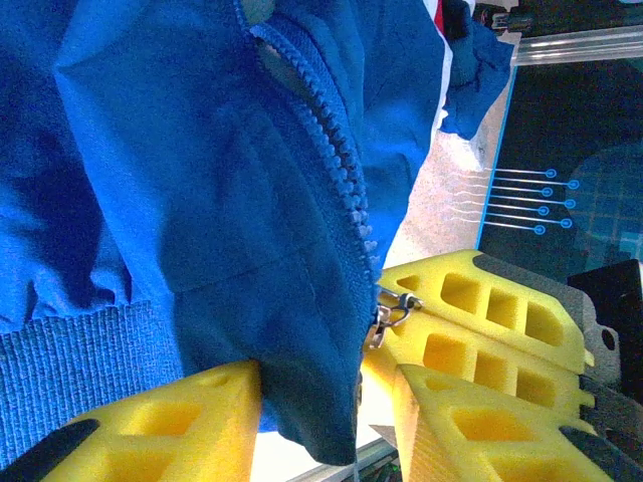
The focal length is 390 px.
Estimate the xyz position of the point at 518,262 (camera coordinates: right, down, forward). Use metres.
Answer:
(0.358, 0.040, 0.706)

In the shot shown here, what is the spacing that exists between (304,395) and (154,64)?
84mm

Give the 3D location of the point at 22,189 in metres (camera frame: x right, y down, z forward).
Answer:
(-0.079, -0.014, 0.102)

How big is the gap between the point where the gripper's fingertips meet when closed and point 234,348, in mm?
23

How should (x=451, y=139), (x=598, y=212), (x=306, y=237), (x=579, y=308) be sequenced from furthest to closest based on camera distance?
(x=598, y=212), (x=451, y=139), (x=579, y=308), (x=306, y=237)

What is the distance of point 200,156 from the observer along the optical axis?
0.301 feet

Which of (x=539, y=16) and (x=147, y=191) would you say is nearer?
(x=147, y=191)

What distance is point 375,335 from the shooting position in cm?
9.5

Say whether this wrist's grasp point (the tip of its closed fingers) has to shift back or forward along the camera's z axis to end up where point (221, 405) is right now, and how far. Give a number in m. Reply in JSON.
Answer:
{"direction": "back", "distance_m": 0.023}

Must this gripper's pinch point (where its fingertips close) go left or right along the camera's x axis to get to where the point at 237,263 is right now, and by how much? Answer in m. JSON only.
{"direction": "left", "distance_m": 0.020}

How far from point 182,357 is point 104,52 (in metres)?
0.07

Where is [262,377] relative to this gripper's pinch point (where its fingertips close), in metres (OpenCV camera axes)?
(-0.015, -0.003, -0.004)

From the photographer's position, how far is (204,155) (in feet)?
0.30

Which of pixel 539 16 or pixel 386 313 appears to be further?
pixel 539 16

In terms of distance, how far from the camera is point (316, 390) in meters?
0.08

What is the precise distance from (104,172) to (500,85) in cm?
38.2

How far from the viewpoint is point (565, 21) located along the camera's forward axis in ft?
2.33

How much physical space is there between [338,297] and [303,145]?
35mm

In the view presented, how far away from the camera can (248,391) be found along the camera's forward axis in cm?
8.2

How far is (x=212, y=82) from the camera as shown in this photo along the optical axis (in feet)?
0.31

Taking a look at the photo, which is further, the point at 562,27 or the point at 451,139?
the point at 562,27

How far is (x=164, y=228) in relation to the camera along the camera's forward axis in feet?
0.30

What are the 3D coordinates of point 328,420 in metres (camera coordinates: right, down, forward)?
(0.001, 0.038, 0.082)

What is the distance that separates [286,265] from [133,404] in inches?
1.53

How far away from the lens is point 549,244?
0.69 m

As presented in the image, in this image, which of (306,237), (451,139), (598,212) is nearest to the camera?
(306,237)
